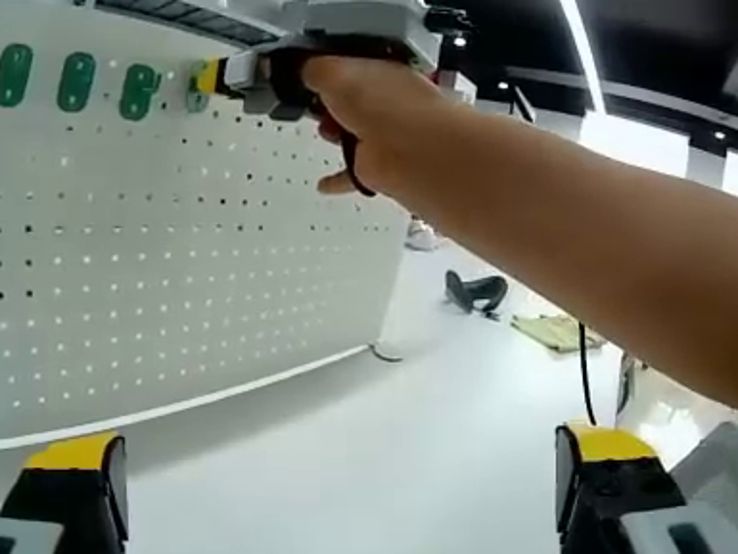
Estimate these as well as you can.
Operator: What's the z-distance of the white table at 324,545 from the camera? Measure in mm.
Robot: approx. 281 mm
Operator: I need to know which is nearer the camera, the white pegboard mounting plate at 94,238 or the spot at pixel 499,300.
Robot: the white pegboard mounting plate at 94,238
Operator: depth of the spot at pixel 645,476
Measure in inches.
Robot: approx. 2.8 in
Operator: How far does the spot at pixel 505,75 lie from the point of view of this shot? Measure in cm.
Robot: approx. 493.4 cm
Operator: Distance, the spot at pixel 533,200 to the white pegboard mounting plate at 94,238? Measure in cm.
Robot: approx. 30.4 cm
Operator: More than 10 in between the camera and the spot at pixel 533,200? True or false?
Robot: false
